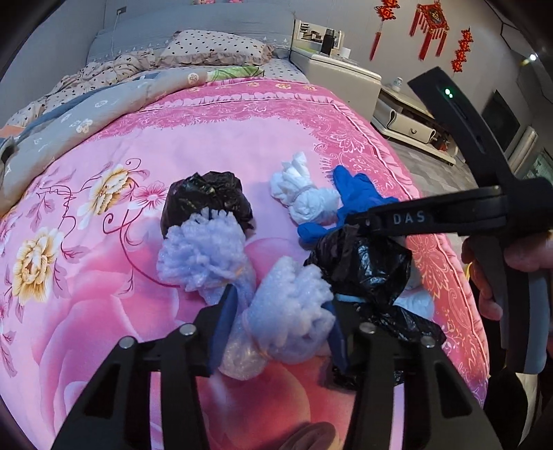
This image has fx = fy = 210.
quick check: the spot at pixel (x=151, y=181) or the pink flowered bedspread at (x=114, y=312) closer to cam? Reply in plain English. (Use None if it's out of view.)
In the depth comparison of the spot at pixel (x=151, y=181) and the pink flowered bedspread at (x=114, y=312), the closer one is the pink flowered bedspread at (x=114, y=312).

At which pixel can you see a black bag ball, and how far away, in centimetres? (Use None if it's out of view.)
(x=207, y=204), 14 cm

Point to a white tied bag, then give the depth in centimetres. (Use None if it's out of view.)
(x=304, y=197), 19 cm

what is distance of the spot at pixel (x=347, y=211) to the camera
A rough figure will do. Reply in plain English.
In this image, the depth of the spot at pixel (x=347, y=211) is roughly 19 cm.

